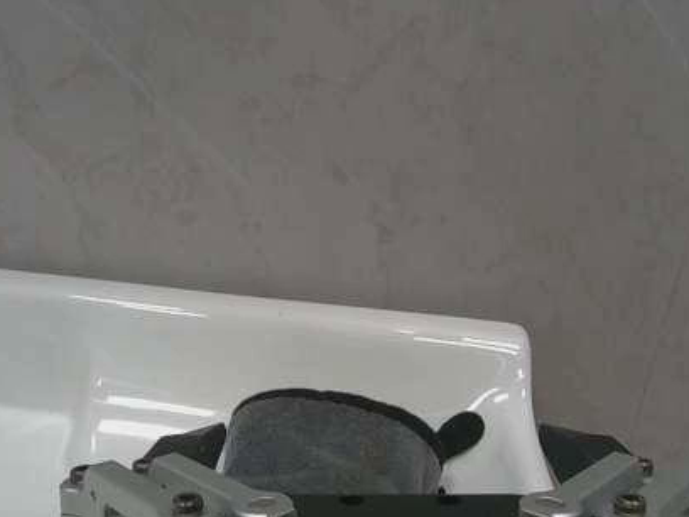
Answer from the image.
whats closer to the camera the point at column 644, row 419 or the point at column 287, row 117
the point at column 287, row 117
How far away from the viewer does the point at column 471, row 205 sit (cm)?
approx. 33.8 cm
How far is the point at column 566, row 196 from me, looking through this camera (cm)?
approx. 33.5 cm
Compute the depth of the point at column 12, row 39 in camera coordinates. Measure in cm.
approx. 31.7 cm
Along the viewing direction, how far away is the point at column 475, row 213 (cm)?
approx. 33.9 cm
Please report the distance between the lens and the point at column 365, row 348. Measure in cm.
approx. 32.6 cm
